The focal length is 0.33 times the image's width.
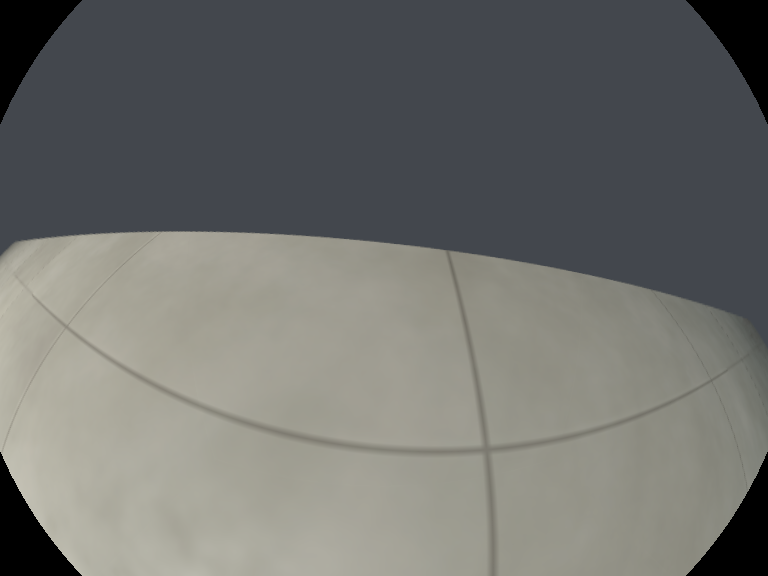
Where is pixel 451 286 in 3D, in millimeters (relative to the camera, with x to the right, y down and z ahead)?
(73, -2, 266)

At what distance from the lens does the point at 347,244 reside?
0.317 m

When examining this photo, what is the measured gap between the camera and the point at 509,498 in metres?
0.103

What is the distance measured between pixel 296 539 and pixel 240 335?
16.2cm

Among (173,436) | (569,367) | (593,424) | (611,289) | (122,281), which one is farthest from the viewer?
(611,289)

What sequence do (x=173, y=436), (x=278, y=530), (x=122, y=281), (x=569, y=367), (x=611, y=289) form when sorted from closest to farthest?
(x=278, y=530), (x=173, y=436), (x=569, y=367), (x=122, y=281), (x=611, y=289)

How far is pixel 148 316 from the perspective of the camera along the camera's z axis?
18.4 cm

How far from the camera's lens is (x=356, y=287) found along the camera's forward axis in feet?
0.825

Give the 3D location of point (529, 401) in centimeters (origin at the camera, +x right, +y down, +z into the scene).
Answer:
(11.4, 8.9, 16.0)

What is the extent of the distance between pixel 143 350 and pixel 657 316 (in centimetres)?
72.3

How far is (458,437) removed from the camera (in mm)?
140

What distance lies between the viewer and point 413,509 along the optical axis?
0.335 ft

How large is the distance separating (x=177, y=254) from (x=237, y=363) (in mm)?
239

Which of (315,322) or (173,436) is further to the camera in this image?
(315,322)

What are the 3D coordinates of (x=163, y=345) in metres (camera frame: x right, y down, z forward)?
(-0.201, 0.052, 0.163)

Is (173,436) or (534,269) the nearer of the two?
(173,436)

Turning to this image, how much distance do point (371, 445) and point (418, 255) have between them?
0.229 meters

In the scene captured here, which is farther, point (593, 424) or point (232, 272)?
point (232, 272)

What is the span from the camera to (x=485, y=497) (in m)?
0.106

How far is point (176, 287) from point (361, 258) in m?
0.229

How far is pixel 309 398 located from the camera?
155 mm

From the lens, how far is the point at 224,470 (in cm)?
10.3

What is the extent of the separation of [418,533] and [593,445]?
0.495 ft
